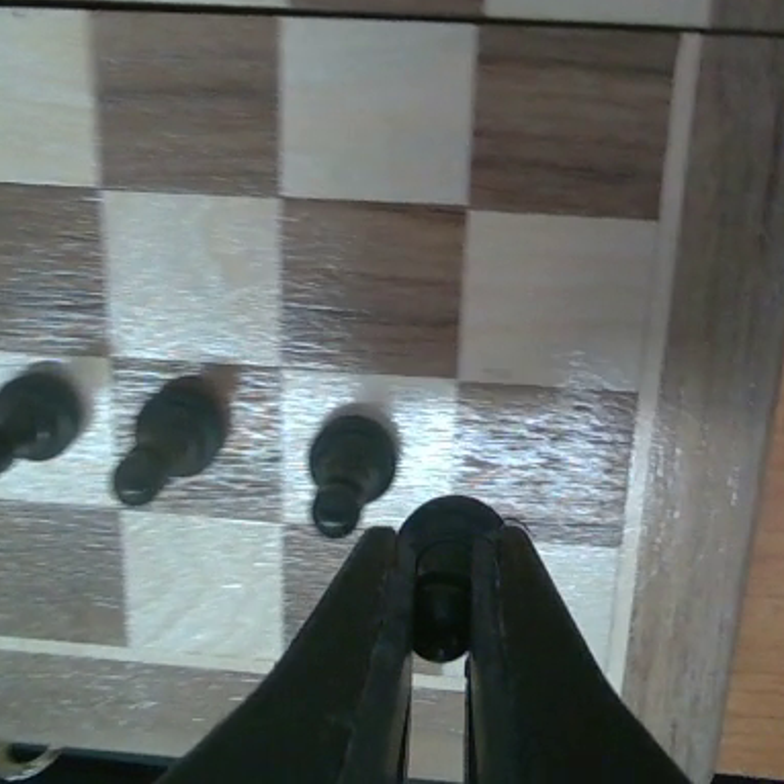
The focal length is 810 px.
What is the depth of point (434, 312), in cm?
13.5
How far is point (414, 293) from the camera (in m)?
0.134
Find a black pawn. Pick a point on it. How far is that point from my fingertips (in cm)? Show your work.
Where the fingertips would meet: at (448, 575), depth: about 9.5 cm
Black pawn: at (181, 426), depth: about 13.4 cm
Forward = object depth - fingertip depth = 13.4 - 9.5 = 3.9 cm
Right of the fingertips: about -4.4 cm
Down from the fingertips: about -1.1 cm
Straight-line distance = sqrt(forward^2 + right^2 + down^2) = sqrt(3.9^2 + (-4.4)^2 + (-1.1)^2) = 6.0 cm
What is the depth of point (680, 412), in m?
0.136
